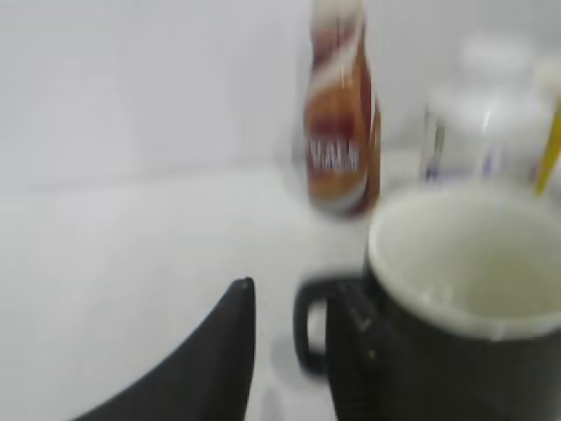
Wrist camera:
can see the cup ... yes
